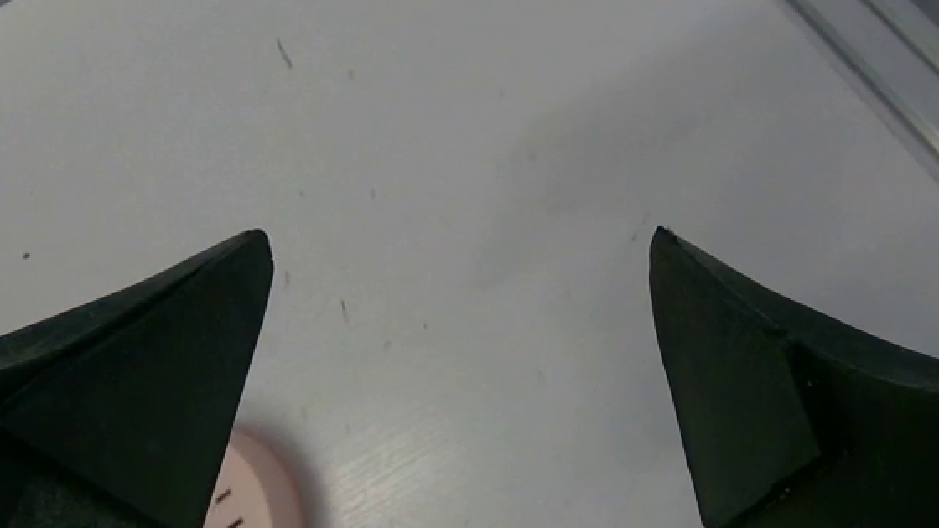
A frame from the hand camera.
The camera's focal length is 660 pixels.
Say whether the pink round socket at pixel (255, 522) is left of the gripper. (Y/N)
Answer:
Y
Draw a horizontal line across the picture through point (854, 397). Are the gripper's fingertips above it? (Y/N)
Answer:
Y
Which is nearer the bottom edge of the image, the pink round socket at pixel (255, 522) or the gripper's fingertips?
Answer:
the pink round socket at pixel (255, 522)
